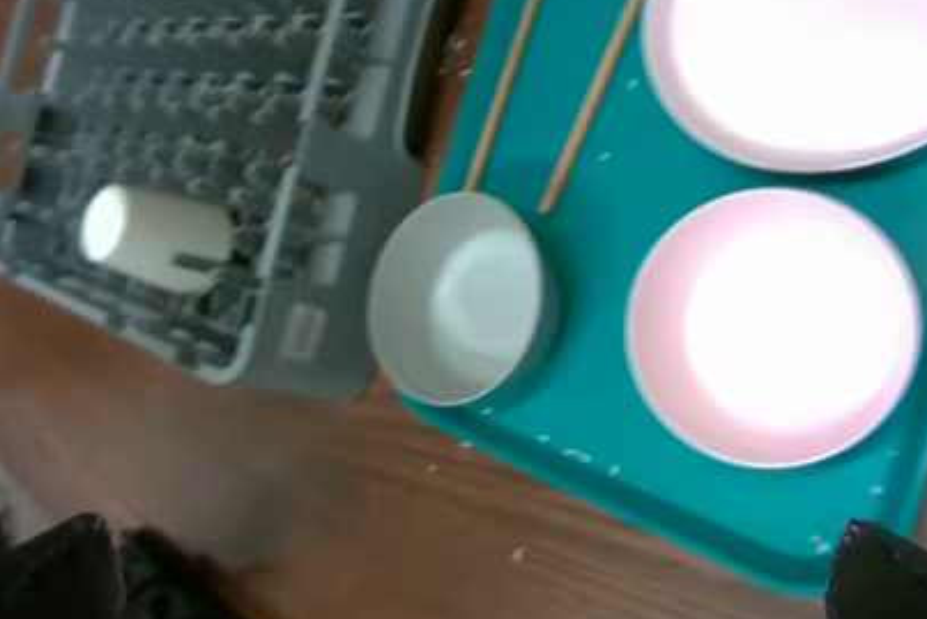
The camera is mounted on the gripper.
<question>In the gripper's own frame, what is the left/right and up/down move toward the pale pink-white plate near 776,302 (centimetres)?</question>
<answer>Right by 13.9 cm, then down by 7.8 cm</answer>
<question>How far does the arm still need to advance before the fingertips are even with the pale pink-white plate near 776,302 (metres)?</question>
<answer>0.237 m</answer>
